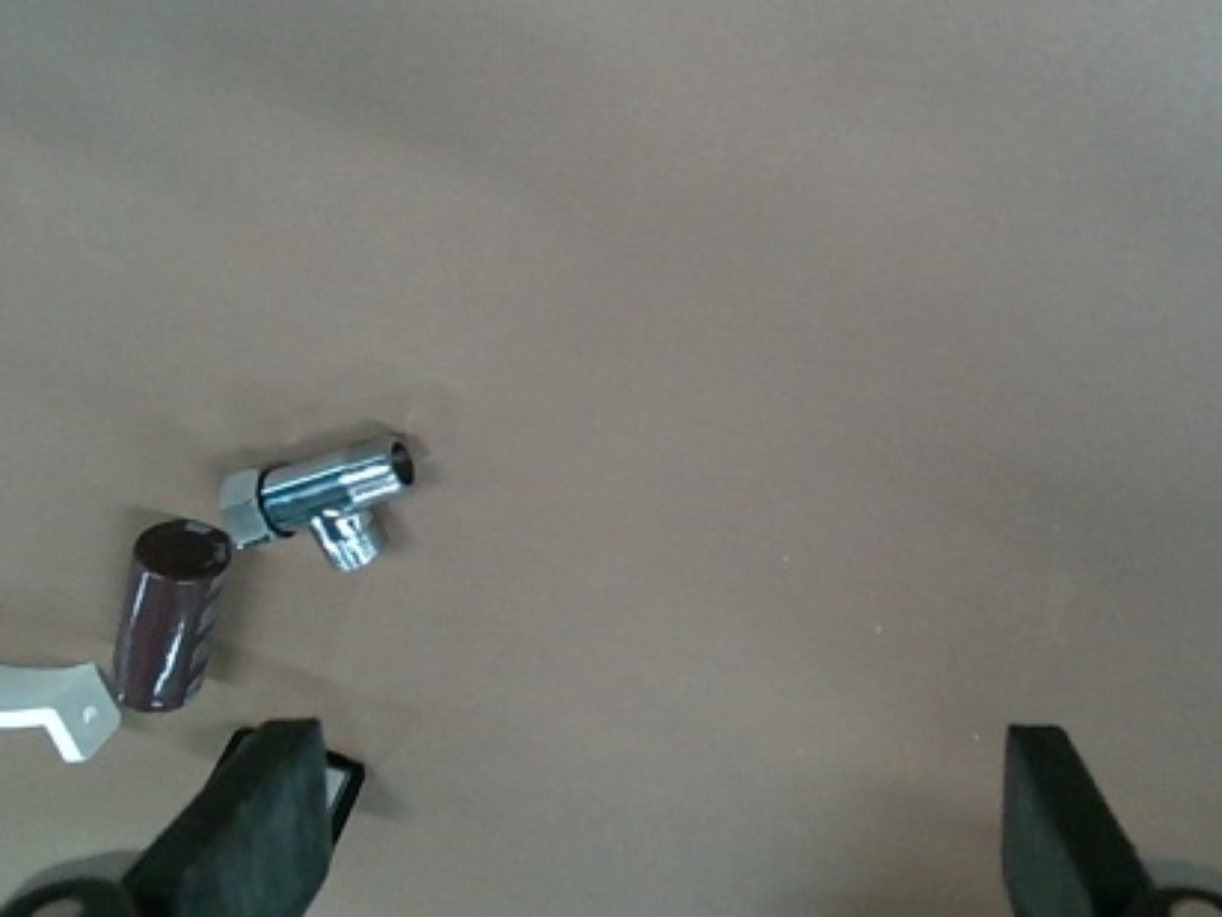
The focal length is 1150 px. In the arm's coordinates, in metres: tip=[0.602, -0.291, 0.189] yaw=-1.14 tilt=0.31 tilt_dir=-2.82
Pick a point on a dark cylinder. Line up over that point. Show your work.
Dark cylinder: pixel (182, 556)
Spot straight below the gripper: (721, 310)
Error right in the picture ≈ -0.177 m
Error up in the picture ≈ -0.078 m
Picture right, in the arm's axes = (cos(yaw), sin(yaw)) = (cos(-1.14), sin(-1.14)) = (0.418, -0.909)
Picture up, in the arm's axes = (-sin(yaw), cos(yaw)) = (0.909, 0.418)
Move = error right * picture right + error up * picture up = -0.177 * (0.418, -0.909) + (-0.078) * (0.909, 0.418) = (-0.145, 0.128) m
Target = tip + move = (0.602, -0.291) + (-0.145, 0.128) = (0.457, -0.163) m
Length of the move = sqrt((-0.145)^2 + 0.128^2) = 0.193 m
Lined up before moving (within 0.02 m)? 0.193 >= 0.02, so no
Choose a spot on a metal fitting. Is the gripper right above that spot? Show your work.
Metal fitting: pixel (327, 497)
Spot straight below the gripper: (721, 310)
Error right in the picture ≈ -0.123 m
Error up in the picture ≈ -0.055 m
Picture right, in the arm's axes = (cos(yaw), sin(yaw)) = (cos(-1.14), sin(-1.14)) = (0.418, -0.909)
Picture up, in the arm's axes = (-sin(yaw), cos(yaw)) = (0.909, 0.418)
Move = error right * picture right + error up * picture up = -0.123 * (0.418, -0.909) + (-0.055) * (0.909, 0.418) = (-0.101, 0.089) m
Target = tip + move = (0.602, -0.291) + (-0.101, 0.089) = (0.501, -0.202) m
Length of the move = sqrt((-0.101)^2 + 0.089^2) = 0.135 m
Lined up (within 0.02 m)? 0.135 >= 0.02, so no
